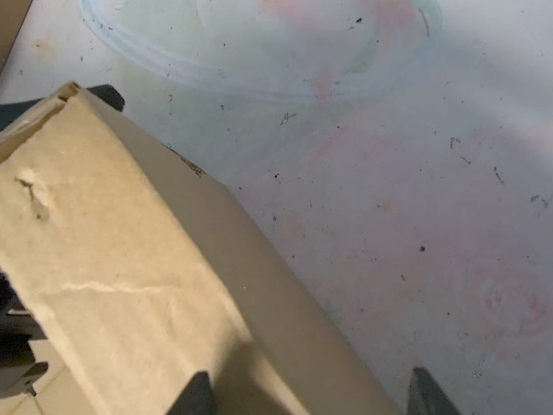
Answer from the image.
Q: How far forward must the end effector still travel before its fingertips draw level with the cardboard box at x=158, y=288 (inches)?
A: 0.7 inches
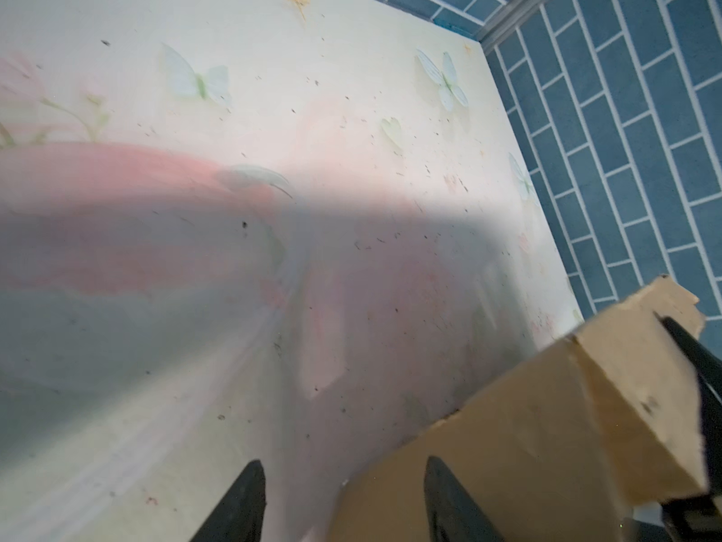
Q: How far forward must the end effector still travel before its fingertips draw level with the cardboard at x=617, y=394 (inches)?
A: 0.3 inches
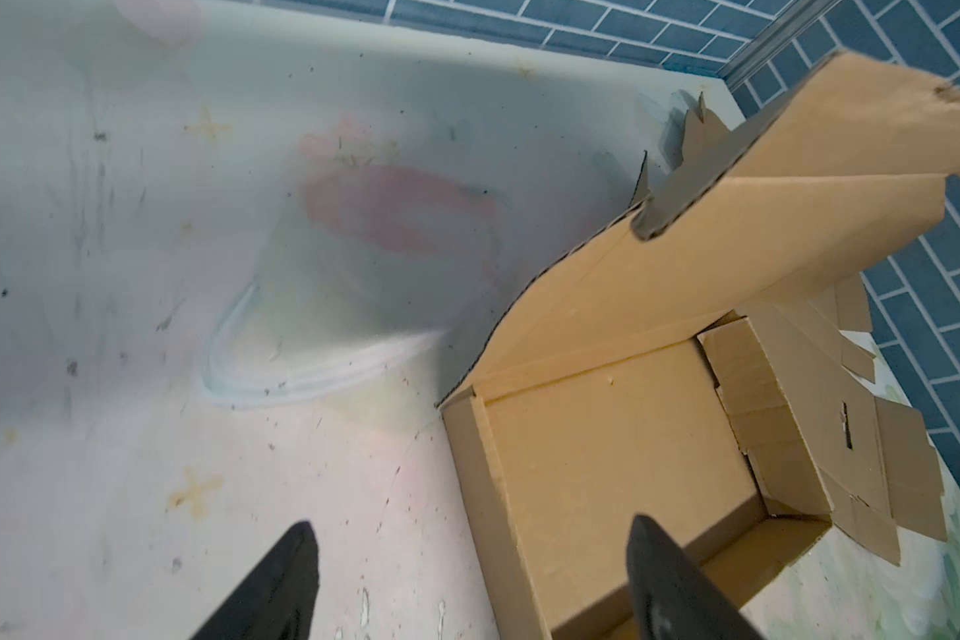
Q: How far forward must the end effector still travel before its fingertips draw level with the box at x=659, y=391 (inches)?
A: 9.9 inches
